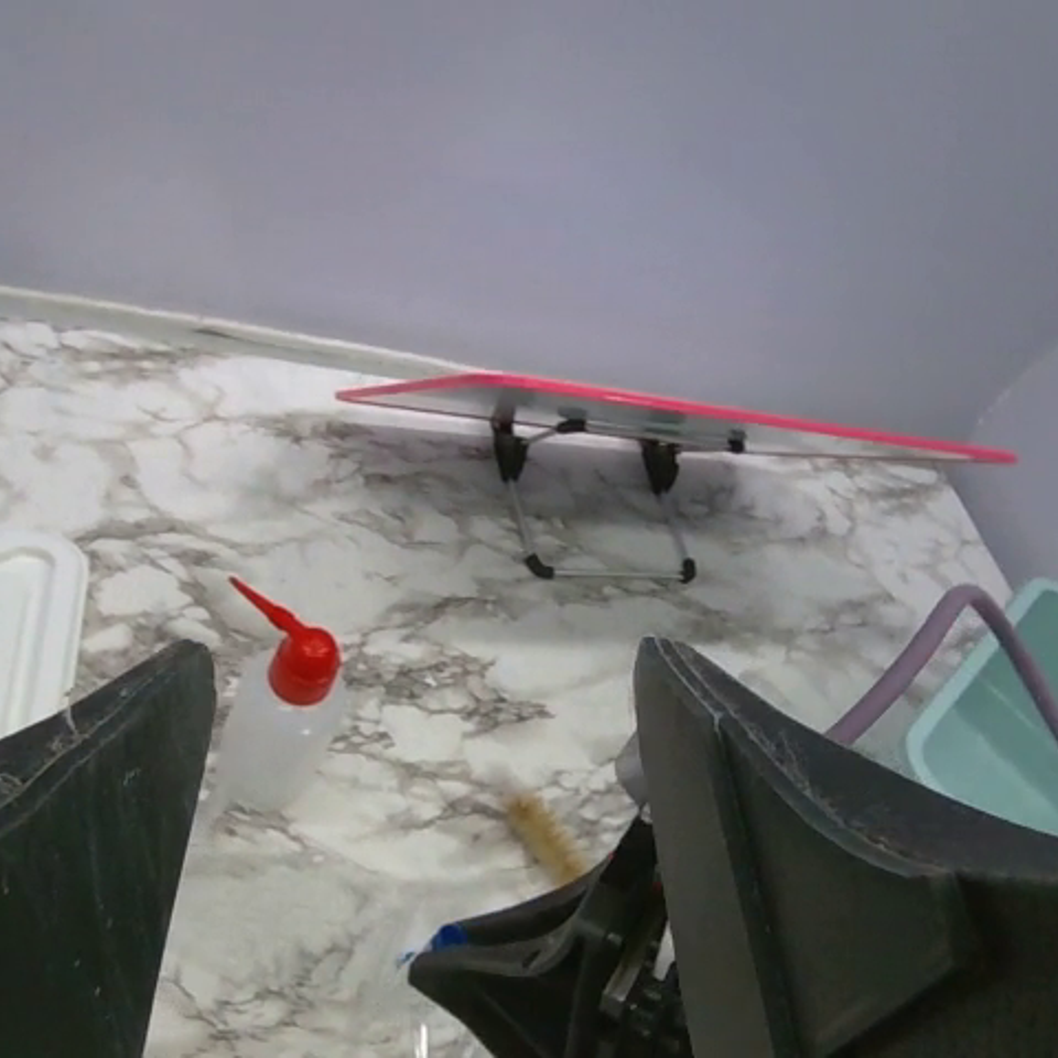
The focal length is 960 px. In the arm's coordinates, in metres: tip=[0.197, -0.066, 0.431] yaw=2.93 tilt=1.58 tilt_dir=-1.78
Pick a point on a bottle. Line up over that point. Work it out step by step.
Bottle: pixel (272, 717)
Where the gripper would land: below the picture
Gap right in the picture ≈ 0.012 m
Gap up in the picture ≈ 0.169 m
Picture right, in the arm's axes = (cos(yaw), sin(yaw)) = (cos(2.93), sin(2.93)) = (-0.978, 0.210)
Picture up, in the arm's axes = (-sin(yaw), cos(yaw)) = (-0.210, -0.978)
Move = gap right × picture right + gap up × picture up = 0.012 × (-0.978, 0.210) + 0.169 × (-0.210, -0.978) = (-0.047, -0.163) m
Target = tip + move = (0.197, -0.066) + (-0.047, -0.163) = (0.150, -0.229) m
Distance to move = √((-0.047)² + (-0.163)²) = 0.170 m
Already lined up (within 0.02 m)? 0.170 ≥ 0.02, so no
